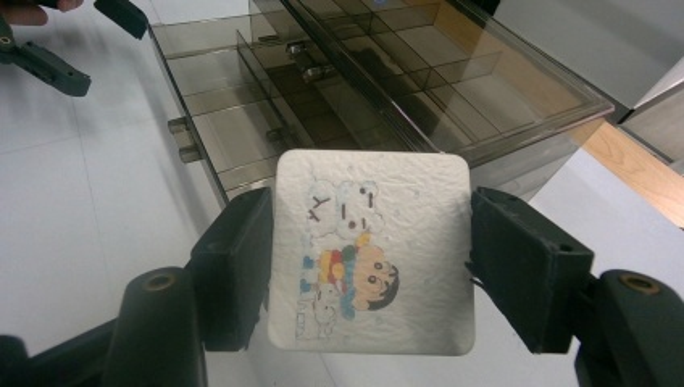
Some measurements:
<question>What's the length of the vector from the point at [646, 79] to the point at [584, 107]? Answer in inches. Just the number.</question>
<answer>58.4</answer>
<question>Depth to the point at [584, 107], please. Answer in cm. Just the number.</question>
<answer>18.7</answer>
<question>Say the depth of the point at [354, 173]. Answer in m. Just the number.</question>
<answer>0.092</answer>
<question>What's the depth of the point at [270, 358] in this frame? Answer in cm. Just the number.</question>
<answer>18.9</answer>
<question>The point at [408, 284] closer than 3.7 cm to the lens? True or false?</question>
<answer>False.</answer>
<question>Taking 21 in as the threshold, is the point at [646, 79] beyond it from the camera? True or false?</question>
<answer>True.</answer>
